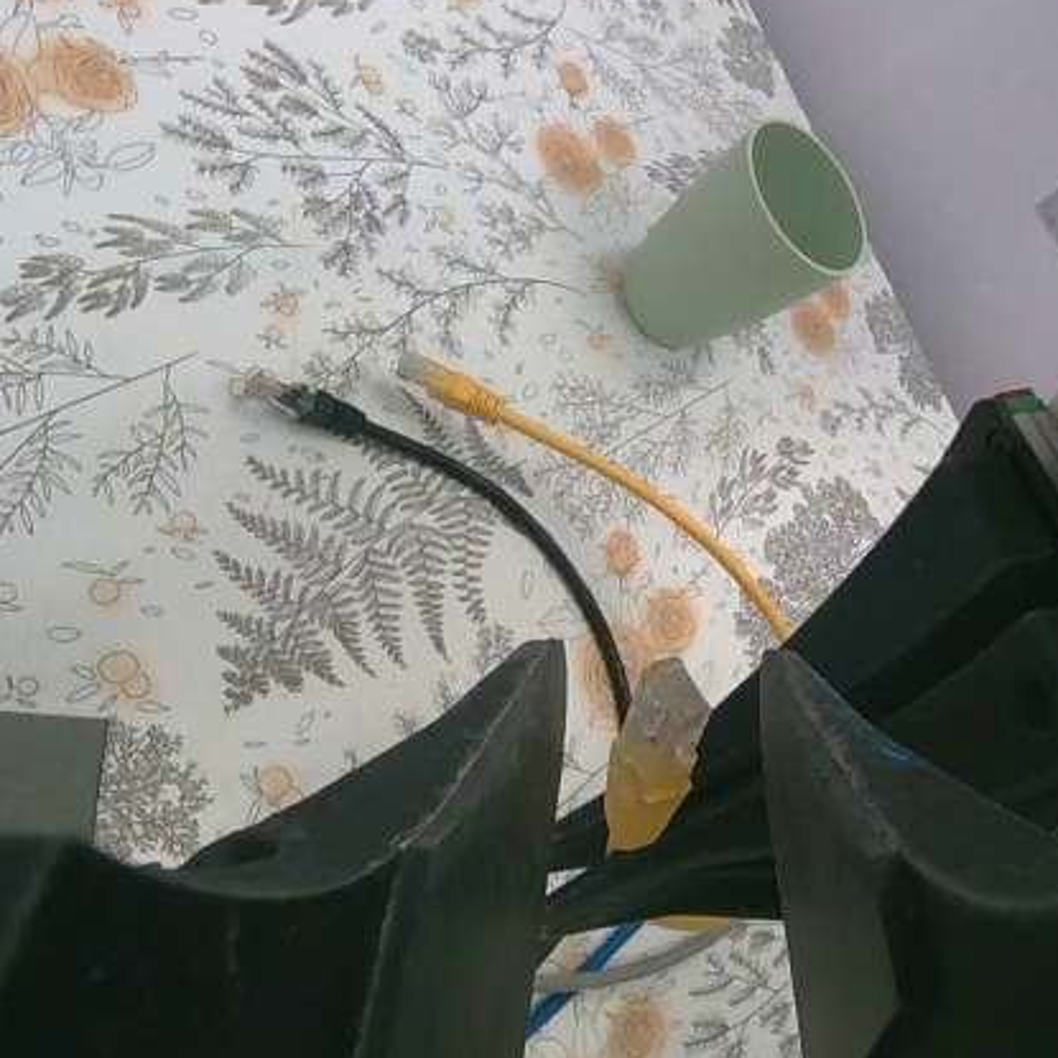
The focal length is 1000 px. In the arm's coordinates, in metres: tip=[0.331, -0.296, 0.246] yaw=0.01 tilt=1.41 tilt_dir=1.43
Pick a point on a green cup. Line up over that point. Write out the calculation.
Green cup: at (766, 230)
Where the gripper would land: (179, 857)
Offset right in the image ≈ 0.147 m
Offset up in the image ≈ 0.260 m
Image right, in the arm's axes = (cos(yaw), sin(yaw)) = (cos(0.01), sin(0.01)) = (1.000, 0.010)
Image up, in the arm's axes = (-sin(yaw), cos(yaw)) = (-0.010, 1.000)
Move = offset right × image right + offset up × image up = 0.147 × (1.000, 0.010) + 0.260 × (-0.010, 1.000) = (0.144, 0.261) m
New position = tip + move = (0.331, -0.296) + (0.144, 0.261) = (0.475, -0.035) m
Distance to move = √(0.144² + 0.261²) = 0.298 m
Lined up before moving (within 0.02 m)? 0.298 ≥ 0.02, so no
